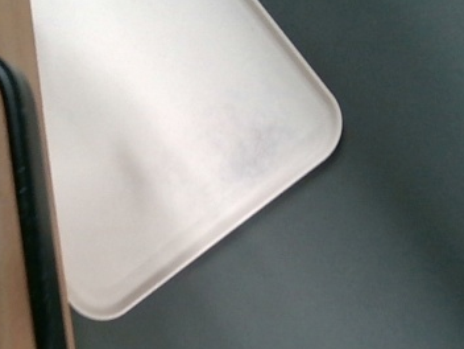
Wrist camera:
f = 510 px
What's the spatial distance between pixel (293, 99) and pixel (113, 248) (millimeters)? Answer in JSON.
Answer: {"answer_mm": 188}
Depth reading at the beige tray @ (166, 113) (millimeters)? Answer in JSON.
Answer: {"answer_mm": 418}
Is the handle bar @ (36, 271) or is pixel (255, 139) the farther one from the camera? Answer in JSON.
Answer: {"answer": "pixel (255, 139)"}
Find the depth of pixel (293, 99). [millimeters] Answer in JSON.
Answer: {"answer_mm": 413}
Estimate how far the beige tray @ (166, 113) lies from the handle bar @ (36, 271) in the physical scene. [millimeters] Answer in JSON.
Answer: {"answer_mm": 284}
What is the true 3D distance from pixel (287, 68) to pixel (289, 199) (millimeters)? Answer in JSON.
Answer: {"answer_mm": 102}
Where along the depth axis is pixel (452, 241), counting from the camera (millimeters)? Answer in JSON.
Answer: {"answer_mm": 406}
